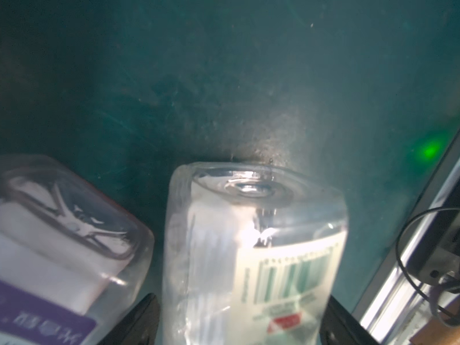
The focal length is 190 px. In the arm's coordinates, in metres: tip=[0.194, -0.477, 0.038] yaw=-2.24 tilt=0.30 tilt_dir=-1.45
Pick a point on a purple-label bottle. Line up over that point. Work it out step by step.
Purple-label bottle: pixel (40, 239)
Going straight down, the gripper lands at: (226, 263)
Offset right in the image ~ -0.063 m
Offset up in the image ~ 0.044 m
Image right, in the arm's axes = (cos(yaw), sin(yaw)) = (cos(-2.24), sin(-2.24)) = (-0.620, -0.784)
Image up, in the arm's axes = (-sin(yaw), cos(yaw)) = (0.784, -0.620)
Move = offset right * image right + offset up * image up = -0.063 * (-0.620, -0.784) + 0.044 * (0.784, -0.620) = (0.074, 0.022) m
New position = tip + move = (0.194, -0.477) + (0.074, 0.022) = (0.268, -0.455) m
Distance to move = sqrt(0.074**2 + 0.022**2) = 0.077 m
Lined up before moving (within 0.02 m)? 0.077 >= 0.02, so no
